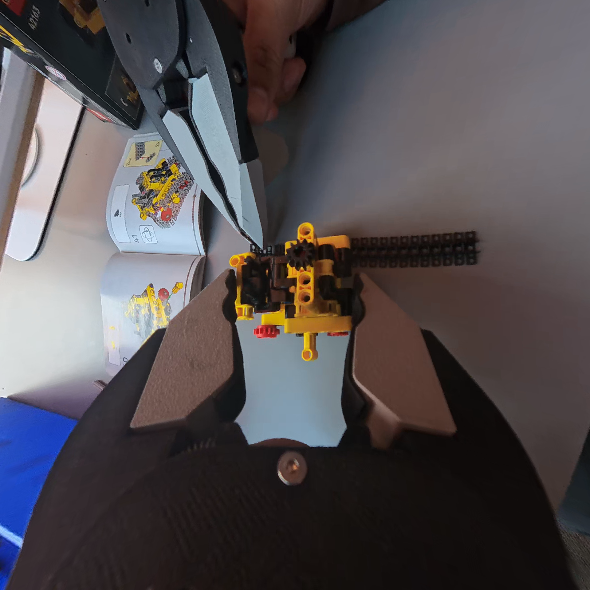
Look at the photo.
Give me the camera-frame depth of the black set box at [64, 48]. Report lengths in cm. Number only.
17.7

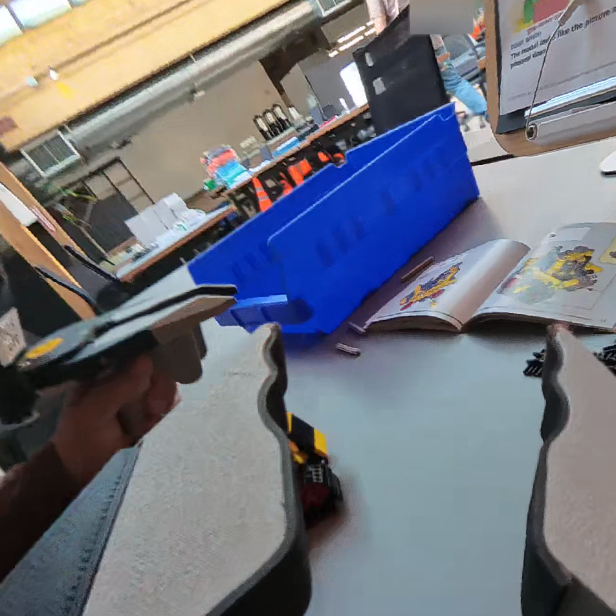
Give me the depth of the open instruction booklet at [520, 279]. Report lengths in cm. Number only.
32.7

